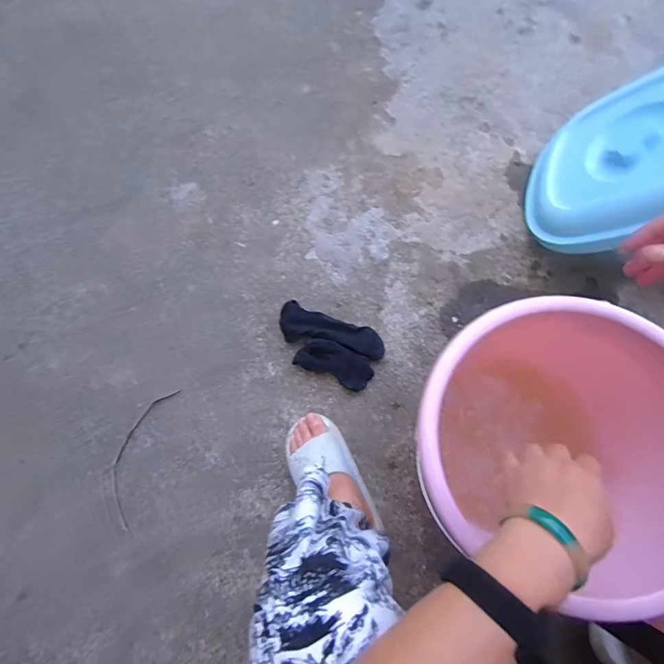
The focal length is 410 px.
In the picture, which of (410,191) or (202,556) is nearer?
(202,556)

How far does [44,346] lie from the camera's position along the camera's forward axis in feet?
2.586

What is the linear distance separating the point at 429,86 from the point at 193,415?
2.788 ft

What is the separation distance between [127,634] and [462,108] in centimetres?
117.3

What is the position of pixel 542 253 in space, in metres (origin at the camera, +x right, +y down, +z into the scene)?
(0.409, -0.153, 0.807)

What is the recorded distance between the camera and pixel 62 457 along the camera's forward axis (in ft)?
2.404

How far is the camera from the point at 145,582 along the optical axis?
68.1cm

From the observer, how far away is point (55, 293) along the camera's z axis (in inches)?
32.16

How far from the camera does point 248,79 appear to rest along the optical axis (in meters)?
0.926

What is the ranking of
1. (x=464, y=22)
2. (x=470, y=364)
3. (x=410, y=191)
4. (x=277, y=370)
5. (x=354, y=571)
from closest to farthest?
(x=354, y=571), (x=470, y=364), (x=277, y=370), (x=410, y=191), (x=464, y=22)

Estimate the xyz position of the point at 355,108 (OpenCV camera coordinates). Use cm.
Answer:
(5.2, -49.1, 91.2)

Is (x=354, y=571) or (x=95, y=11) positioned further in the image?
(x=95, y=11)

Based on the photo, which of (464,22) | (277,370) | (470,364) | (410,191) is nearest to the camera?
(470,364)

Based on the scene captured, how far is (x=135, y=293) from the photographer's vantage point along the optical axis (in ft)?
2.662

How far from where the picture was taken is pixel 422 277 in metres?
0.814

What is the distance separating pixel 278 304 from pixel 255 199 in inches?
9.15

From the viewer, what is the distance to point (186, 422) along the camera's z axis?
0.754 metres

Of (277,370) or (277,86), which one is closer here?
(277,370)

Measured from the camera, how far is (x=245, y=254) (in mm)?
832

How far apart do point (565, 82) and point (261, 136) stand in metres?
0.667

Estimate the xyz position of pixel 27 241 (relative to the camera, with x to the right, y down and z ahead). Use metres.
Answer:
(-0.614, -0.183, 0.836)

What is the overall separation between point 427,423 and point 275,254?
506 mm

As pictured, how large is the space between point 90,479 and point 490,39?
1219mm
